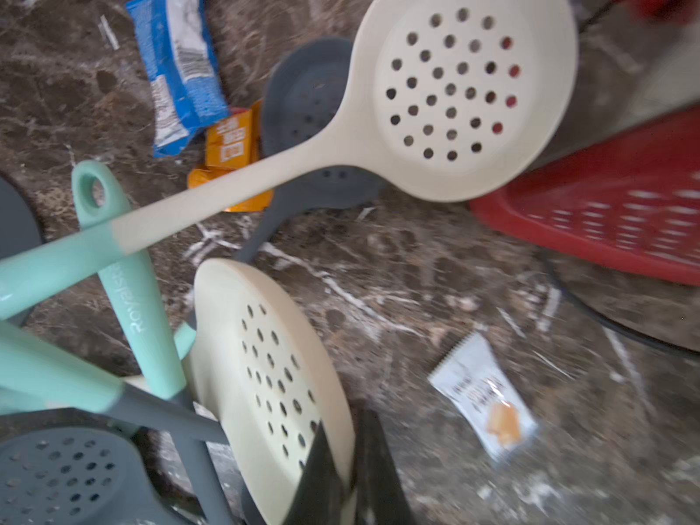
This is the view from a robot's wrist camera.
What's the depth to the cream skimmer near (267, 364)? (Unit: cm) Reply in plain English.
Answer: From the lens, the cream skimmer near (267, 364) is about 11.6 centimetres away.
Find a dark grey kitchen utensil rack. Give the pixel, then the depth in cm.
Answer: I don't see any dark grey kitchen utensil rack in this image.
